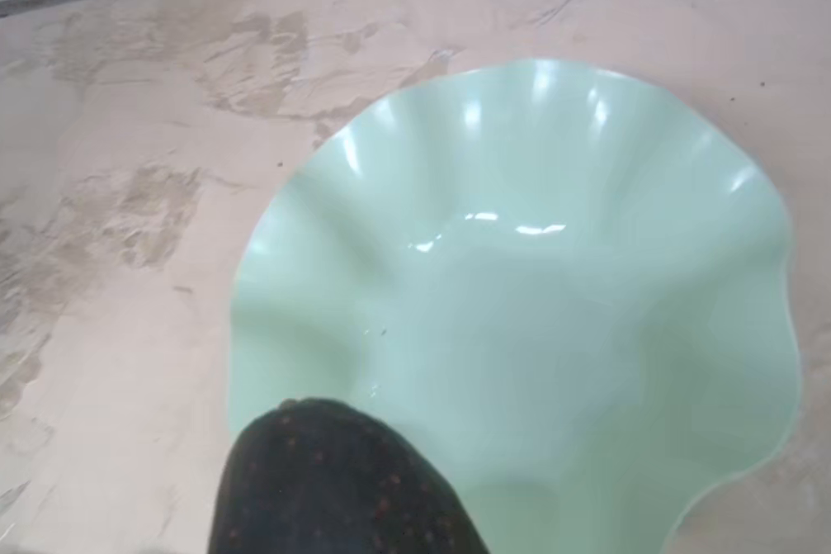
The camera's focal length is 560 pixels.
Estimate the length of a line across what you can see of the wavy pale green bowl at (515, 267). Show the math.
Actual size ≈ 22.7 cm
Opposite edges: (297, 172), (775, 450)
Apparent size = √((775 − 297)² + (450 − 172)²) = 553 px
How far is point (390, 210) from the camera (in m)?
0.303
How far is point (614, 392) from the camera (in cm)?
24.6
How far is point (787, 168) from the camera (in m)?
0.269
